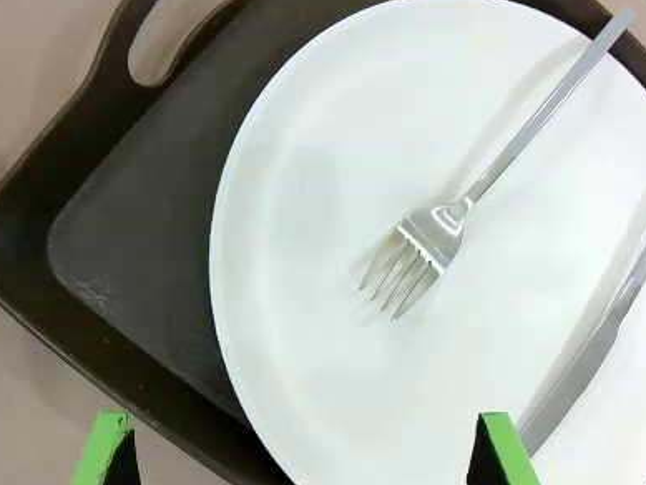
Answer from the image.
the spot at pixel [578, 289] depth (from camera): 27.3 centimetres
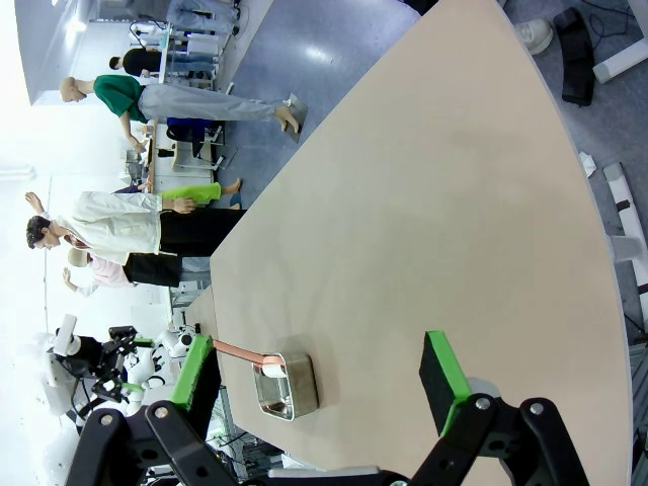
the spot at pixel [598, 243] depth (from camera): 23.6 centimetres
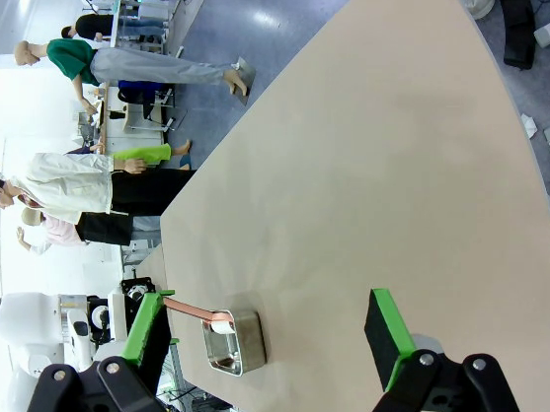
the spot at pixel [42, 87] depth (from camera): 434.3 centimetres
